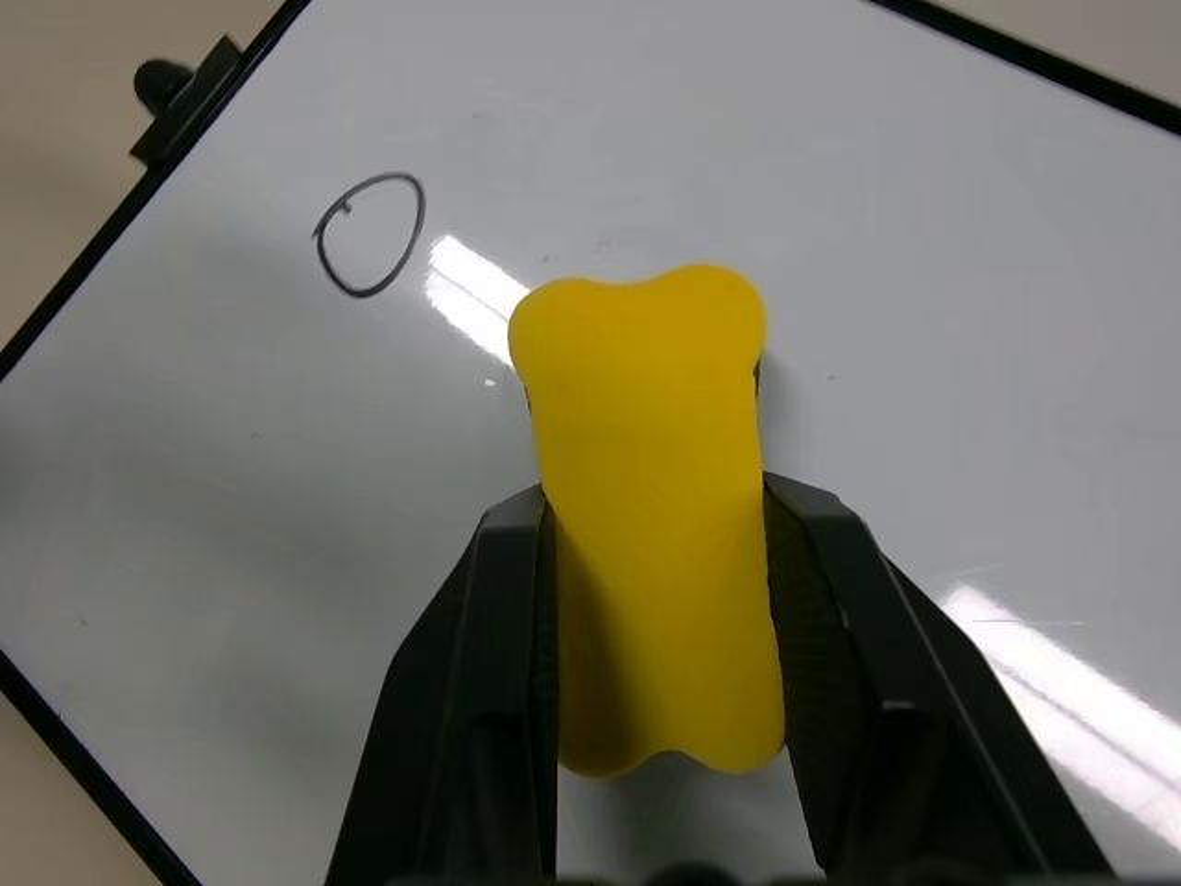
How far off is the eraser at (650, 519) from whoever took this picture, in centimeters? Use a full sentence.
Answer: The camera is separated from the eraser at (650, 519) by 8.9 centimeters.
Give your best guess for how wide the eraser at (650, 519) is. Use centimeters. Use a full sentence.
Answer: The eraser at (650, 519) is approximately 2.6 centimeters in width.
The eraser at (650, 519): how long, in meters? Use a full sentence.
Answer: Lengthwise, the eraser at (650, 519) comes in at around 0.060 meters.
